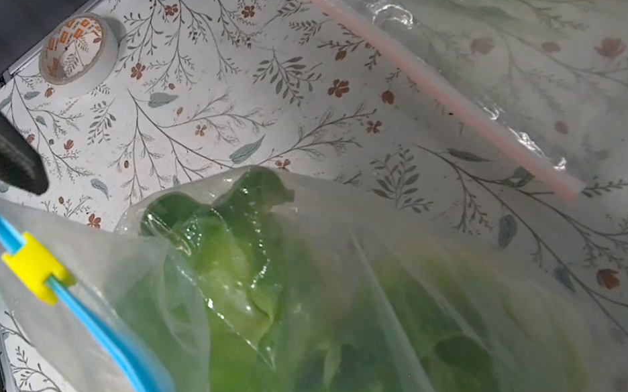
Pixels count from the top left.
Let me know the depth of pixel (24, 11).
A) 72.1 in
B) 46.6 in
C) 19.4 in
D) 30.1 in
C
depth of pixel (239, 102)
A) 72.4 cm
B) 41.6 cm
B
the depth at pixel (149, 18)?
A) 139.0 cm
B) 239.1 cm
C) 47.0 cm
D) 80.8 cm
C
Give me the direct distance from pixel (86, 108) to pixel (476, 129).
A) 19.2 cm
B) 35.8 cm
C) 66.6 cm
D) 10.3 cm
B
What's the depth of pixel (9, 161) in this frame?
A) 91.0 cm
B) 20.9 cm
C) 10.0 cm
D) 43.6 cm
C
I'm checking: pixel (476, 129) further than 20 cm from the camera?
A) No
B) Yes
B
